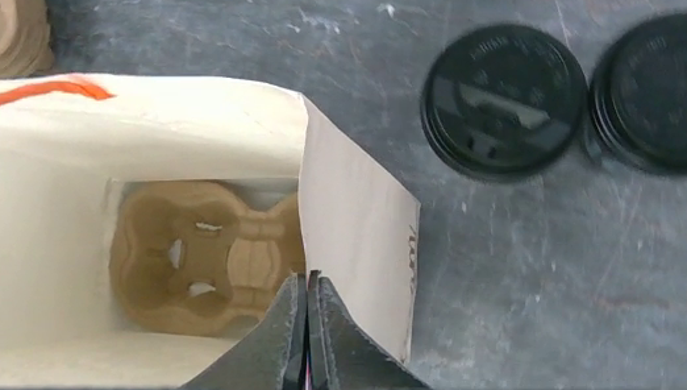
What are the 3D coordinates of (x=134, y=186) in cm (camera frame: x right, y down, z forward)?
(-15.1, -0.6, 40.3)

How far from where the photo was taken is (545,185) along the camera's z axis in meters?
0.407

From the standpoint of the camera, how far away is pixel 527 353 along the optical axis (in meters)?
0.395

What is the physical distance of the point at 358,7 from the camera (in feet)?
1.451

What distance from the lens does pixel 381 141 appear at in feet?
1.399

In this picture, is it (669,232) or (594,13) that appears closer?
(669,232)

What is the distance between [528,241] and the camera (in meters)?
0.404

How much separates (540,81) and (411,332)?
7.58 inches

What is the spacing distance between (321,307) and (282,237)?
0.268 metres

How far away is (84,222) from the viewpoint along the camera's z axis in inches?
14.63

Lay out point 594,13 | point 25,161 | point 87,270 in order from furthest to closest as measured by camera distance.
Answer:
point 594,13 > point 87,270 > point 25,161

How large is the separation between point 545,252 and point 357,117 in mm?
165

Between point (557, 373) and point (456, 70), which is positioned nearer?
point (456, 70)

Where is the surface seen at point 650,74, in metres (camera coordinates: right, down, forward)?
(0.160, -0.062, 0.308)

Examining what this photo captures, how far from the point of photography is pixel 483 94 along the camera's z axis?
1.040 ft

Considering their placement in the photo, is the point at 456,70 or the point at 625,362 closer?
the point at 456,70

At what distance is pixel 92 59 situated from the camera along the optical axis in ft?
1.540

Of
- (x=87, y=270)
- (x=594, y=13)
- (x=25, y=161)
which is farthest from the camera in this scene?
(x=594, y=13)

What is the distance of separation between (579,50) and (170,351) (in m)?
0.349

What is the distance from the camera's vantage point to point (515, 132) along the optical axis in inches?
12.27

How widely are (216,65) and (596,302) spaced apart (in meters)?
0.331

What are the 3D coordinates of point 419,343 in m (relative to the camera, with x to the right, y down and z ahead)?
(0.054, 0.106, 0.405)

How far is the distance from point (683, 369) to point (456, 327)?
0.149 m
